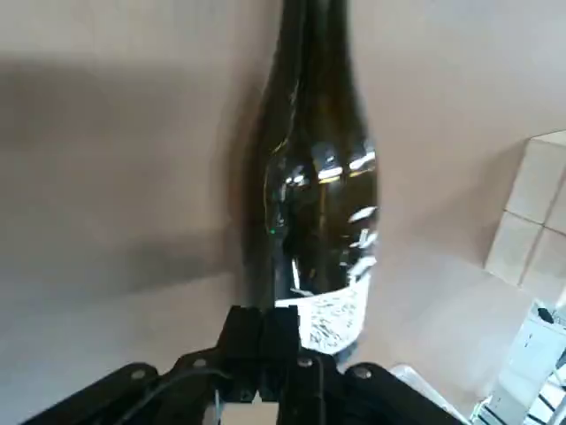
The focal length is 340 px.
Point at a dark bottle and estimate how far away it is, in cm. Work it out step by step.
Location: (311, 208)
Edge pixels: (246, 172), (377, 178)
Size in pixels = √((377 - 246)² + (178 - 172)²) = 131 px
Actual size ≈ 7.3 cm
Distance = focal length · actual size / size in pixels = 340 · 7.3 / 131 = 18.9 cm
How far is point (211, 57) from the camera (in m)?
0.19
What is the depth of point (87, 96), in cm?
16.8
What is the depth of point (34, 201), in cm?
17.4
